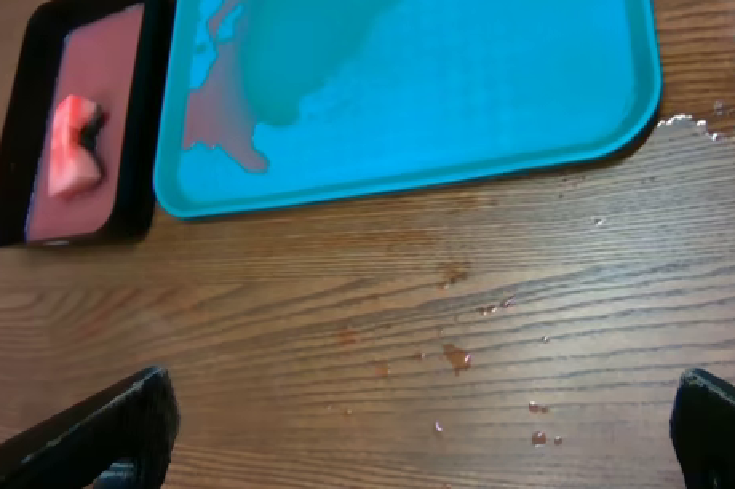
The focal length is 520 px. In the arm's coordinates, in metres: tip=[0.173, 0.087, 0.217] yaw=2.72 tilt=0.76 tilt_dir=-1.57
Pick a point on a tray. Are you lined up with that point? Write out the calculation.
Tray: pixel (475, 48)
Where the gripper would land if lowered straight down: (568, 358)
Offset right in the image ≈ -0.051 m
Offset up in the image ≈ 0.213 m
Image right, in the arm's axes = (cos(yaw), sin(yaw)) = (cos(2.72), sin(2.72)) = (-0.912, 0.409)
Image up, in the arm's axes = (-sin(yaw), cos(yaw)) = (-0.409, -0.912)
Move = offset right × image right + offset up × image up = -0.051 × (-0.912, 0.409) + 0.213 × (-0.409, -0.912) = (-0.041, -0.215) m
Target = tip + move = (0.173, 0.087) + (-0.041, -0.215) = (0.132, -0.128) m
Distance to move = √((-0.041)² + (-0.215)²) = 0.219 m
Lined up (within 0.02 m)? 0.219 ≥ 0.02, so no
